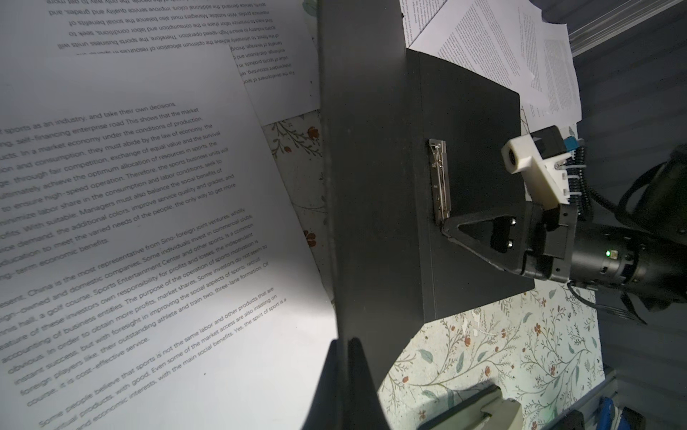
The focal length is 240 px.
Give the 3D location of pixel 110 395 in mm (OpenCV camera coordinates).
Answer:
(-141, 101, 145)

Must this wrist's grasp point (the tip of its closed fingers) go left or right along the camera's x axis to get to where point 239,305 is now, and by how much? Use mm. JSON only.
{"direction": "left", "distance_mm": 78}

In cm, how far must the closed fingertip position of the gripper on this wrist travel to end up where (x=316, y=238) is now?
12.9

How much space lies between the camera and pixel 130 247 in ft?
0.509

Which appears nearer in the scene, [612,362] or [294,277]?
[294,277]

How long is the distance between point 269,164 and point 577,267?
300mm

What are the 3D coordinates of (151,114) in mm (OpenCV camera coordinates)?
(-133, -65, 166)

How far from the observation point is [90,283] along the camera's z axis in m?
0.145

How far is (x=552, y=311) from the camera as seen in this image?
0.418m

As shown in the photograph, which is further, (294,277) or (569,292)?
(569,292)

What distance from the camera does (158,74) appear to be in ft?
0.560

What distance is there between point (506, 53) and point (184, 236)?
54.4cm

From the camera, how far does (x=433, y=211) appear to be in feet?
0.946

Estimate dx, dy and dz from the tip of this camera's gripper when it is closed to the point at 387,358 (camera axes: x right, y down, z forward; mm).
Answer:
(25, 22, 38)

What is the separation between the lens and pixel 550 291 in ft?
1.381

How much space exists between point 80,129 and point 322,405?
0.203 m

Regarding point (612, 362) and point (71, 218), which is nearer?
point (71, 218)

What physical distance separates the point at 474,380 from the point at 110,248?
39.2 centimetres

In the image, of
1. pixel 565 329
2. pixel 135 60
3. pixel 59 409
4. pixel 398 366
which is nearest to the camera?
pixel 59 409

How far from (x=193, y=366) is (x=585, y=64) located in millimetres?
944

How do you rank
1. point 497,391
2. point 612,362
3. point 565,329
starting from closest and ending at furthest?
1. point 497,391
2. point 565,329
3. point 612,362

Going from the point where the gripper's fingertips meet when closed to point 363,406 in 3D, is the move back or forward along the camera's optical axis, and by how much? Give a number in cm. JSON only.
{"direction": "back", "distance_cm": 3.1}

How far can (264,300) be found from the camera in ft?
0.629

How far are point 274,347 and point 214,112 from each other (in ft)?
0.585

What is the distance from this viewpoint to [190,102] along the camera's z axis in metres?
0.179

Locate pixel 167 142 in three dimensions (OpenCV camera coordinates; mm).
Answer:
(-124, -48, 170)

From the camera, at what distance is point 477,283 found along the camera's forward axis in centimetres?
31.7
